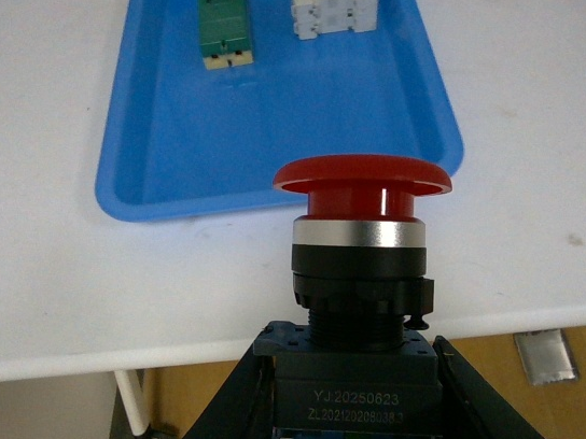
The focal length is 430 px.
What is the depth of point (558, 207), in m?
0.32
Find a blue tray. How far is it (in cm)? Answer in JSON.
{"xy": [197, 140], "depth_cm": 36.4}
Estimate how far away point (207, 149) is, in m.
0.36
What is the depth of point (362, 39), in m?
0.41
